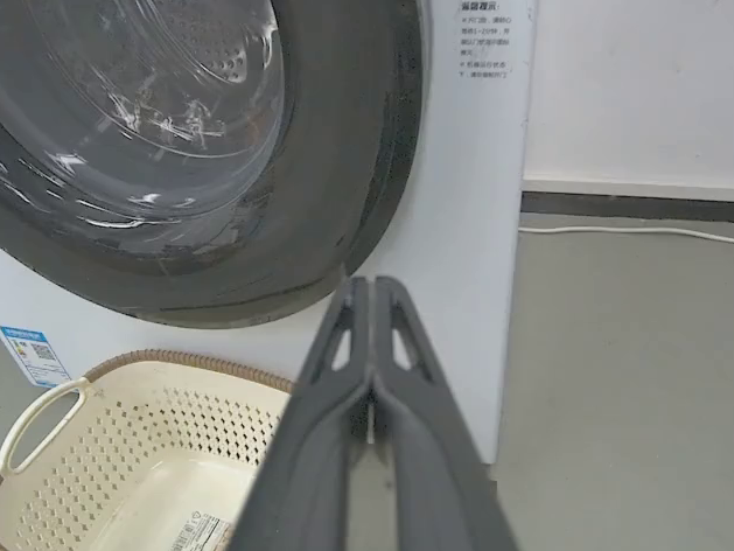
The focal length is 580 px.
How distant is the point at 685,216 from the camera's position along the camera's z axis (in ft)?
3.105

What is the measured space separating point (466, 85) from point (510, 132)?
43 mm

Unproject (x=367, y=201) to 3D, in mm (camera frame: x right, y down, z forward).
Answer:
(0, -49, 378)

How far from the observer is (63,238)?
505 mm

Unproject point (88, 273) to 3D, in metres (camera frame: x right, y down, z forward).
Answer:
(-0.258, -0.002, 0.521)

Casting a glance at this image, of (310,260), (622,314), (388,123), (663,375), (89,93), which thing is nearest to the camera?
(388,123)

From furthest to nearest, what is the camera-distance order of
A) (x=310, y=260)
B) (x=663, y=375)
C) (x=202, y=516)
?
(x=663, y=375) > (x=202, y=516) > (x=310, y=260)

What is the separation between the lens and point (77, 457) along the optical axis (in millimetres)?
591

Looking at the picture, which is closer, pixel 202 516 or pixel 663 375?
pixel 202 516

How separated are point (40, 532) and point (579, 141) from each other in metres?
0.889

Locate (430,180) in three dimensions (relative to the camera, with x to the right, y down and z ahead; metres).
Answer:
(0.045, -0.070, 0.415)

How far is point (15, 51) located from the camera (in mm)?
470

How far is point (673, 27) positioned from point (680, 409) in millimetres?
518

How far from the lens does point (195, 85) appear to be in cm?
45.5

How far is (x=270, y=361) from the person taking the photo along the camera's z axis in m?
0.594

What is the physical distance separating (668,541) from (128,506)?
1.876ft

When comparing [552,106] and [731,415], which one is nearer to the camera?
[731,415]

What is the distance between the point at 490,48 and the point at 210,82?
226 millimetres

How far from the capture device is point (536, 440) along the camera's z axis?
67.3 cm

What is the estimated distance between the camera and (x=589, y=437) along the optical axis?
0.672 meters

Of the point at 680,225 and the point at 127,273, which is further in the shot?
the point at 680,225

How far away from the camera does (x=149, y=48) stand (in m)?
0.448

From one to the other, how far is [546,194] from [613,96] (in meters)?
0.189
